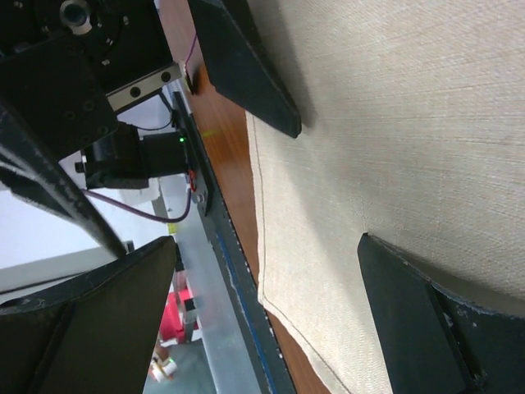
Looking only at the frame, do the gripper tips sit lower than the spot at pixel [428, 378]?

No.

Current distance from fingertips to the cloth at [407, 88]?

It's 85 millimetres.

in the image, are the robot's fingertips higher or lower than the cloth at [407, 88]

In the image, the robot's fingertips appear lower than the cloth at [407, 88].

